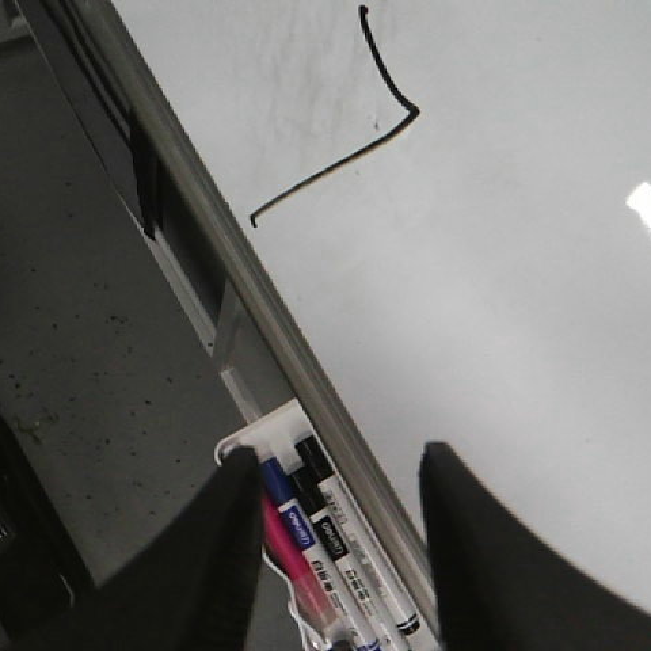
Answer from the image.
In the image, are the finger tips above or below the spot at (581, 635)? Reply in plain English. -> In the image, the finger tips are above the spot at (581, 635).
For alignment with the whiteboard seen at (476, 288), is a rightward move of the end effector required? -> Yes.
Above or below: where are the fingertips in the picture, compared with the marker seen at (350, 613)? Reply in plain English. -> The fingertips appear above the marker seen at (350, 613) in the picture.
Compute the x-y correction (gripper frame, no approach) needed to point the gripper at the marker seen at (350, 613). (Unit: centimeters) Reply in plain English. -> To center the marker seen at (350, 613) on the tool axis, the gripper moves 0.4 cm right and 26.7 cm down.
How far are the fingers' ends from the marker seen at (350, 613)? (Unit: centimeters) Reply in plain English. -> Measured from the fingertips, the marker seen at (350, 613) is 36.0 cm away.
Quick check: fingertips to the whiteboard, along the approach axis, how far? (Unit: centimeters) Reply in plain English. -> In the gripper's forward direction, the gap from the tips to the whiteboard measures 16.0 cm.
